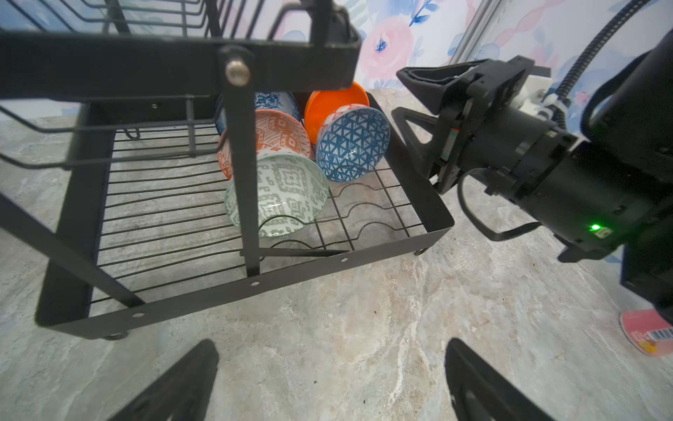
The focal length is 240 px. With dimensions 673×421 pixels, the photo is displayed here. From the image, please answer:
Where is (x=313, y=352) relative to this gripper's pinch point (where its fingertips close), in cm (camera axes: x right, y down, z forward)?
(-1.9, 8.9, 16.6)

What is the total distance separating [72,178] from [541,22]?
0.809 meters

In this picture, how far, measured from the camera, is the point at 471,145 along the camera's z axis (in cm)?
19.4

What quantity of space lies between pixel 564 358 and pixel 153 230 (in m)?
0.559

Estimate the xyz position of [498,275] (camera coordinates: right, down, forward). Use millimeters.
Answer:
(260, 86, 363)

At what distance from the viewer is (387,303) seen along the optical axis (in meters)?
0.307

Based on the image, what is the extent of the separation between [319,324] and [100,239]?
0.841ft

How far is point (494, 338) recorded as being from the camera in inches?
12.20

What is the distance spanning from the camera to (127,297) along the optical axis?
0.602ft

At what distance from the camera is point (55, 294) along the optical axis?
0.192 metres

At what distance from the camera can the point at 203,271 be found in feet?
0.925

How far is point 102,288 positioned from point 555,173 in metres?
0.318

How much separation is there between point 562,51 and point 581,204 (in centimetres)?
52.6

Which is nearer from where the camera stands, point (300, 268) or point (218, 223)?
point (300, 268)

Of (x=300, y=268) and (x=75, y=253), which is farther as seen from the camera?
(x=300, y=268)

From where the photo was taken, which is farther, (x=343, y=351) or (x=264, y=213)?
(x=264, y=213)

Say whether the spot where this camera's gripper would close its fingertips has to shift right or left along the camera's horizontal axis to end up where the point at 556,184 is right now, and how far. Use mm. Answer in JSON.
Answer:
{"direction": "right", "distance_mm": 154}

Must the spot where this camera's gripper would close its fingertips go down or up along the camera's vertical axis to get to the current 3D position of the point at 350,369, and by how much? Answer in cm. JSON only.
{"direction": "down", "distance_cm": 10.6}

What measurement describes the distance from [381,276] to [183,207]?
0.284 metres

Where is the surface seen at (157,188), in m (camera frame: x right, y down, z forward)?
(-0.239, -0.036, 0.325)

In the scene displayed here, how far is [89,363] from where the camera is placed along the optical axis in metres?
0.220

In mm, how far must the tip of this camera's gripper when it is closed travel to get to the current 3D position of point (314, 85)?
104

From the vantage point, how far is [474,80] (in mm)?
179

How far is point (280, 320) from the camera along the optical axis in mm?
271

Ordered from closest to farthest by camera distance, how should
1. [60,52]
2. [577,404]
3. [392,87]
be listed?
[60,52]
[577,404]
[392,87]

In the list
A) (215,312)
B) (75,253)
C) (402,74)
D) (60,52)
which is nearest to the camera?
(60,52)

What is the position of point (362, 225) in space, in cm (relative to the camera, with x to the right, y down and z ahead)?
(4.9, 1.2, 36.3)
